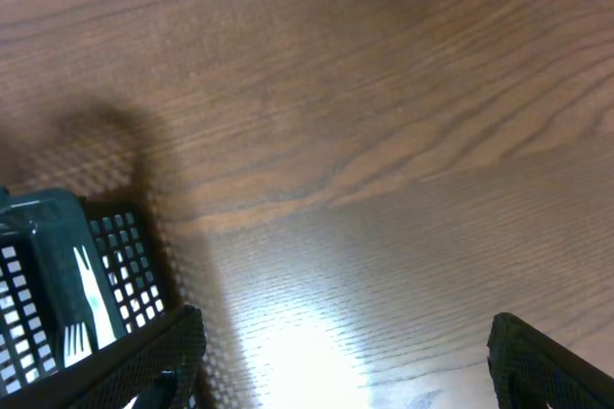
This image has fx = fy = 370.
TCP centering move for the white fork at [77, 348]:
left by 22.9 cm and down by 17.3 cm
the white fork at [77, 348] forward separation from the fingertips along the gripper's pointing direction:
16.0 cm
